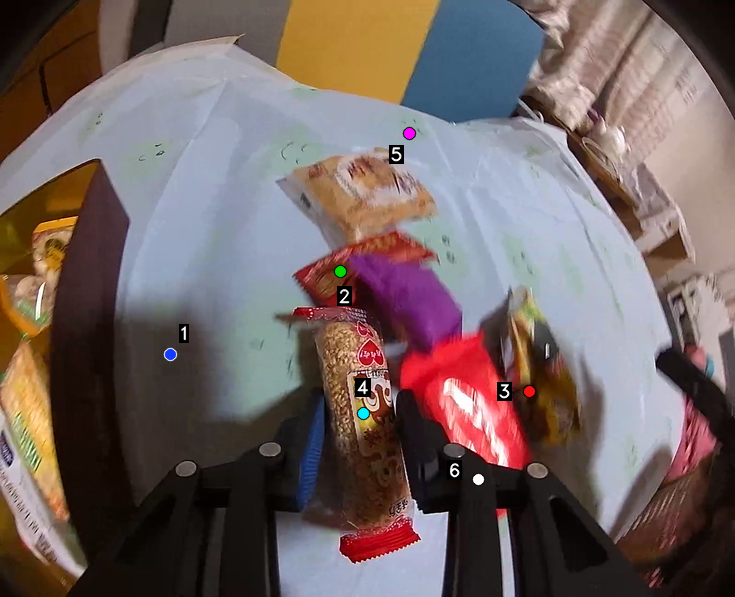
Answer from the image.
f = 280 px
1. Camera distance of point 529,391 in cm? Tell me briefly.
14.9 centimetres.
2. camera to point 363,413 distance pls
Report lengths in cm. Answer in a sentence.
That's 10.0 centimetres.
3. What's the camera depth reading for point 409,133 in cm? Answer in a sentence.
It's 24.7 centimetres away.
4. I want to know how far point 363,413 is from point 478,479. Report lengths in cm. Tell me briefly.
approx 4.9 centimetres
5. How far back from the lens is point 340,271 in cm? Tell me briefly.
Maybe 14.1 centimetres.
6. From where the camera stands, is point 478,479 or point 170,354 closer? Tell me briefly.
Looks like point 478,479.
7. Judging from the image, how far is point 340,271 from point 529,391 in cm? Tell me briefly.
Around 13.4 centimetres, point to point.
